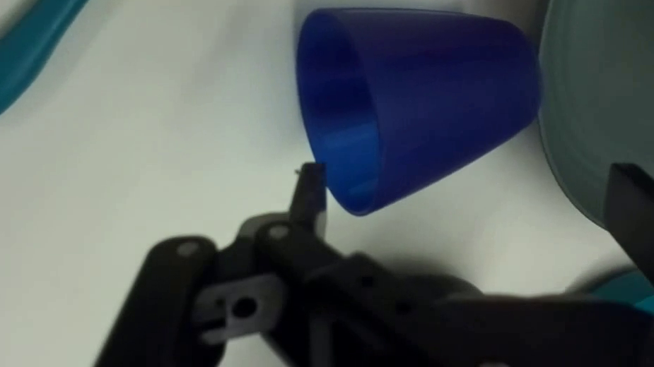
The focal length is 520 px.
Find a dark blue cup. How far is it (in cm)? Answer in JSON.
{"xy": [419, 78], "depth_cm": 17.5}
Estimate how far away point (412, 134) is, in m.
0.173
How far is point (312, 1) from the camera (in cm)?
21.3
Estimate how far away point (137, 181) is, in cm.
22.6
